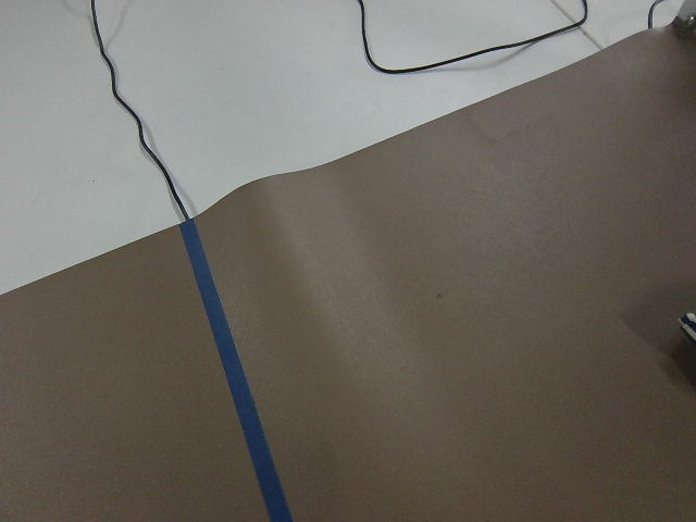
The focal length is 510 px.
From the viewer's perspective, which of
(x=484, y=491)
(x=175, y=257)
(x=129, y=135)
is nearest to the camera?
(x=484, y=491)

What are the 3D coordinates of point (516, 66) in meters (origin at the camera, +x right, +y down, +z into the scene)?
(0.165, -0.195, 0.499)

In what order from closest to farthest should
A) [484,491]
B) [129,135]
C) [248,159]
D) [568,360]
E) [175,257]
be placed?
1. [484,491]
2. [568,360]
3. [175,257]
4. [248,159]
5. [129,135]

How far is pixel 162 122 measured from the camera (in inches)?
20.22

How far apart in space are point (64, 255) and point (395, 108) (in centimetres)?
33.4

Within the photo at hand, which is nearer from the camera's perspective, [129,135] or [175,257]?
[175,257]

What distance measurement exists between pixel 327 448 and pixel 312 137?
0.315 meters

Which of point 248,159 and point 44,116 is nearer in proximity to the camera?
point 248,159

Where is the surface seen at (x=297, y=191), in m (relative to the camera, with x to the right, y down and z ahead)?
(-0.033, -0.046, 0.325)

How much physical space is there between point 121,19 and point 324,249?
0.481 meters

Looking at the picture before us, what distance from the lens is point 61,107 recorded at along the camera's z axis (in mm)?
540

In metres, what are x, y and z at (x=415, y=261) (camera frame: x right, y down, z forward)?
(0.039, -0.001, 0.295)

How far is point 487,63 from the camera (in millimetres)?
504

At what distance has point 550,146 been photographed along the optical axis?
12.66 inches

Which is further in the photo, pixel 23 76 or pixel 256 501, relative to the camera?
pixel 23 76

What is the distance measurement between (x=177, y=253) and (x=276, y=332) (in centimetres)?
8.5

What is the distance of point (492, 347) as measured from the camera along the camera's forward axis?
10.53 inches

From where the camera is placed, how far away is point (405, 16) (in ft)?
1.799

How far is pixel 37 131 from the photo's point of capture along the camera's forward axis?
52.8 cm

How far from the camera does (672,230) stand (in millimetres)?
286

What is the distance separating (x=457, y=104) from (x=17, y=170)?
44.0cm

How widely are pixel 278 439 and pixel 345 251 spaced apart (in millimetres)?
112

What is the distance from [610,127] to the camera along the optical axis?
0.323m
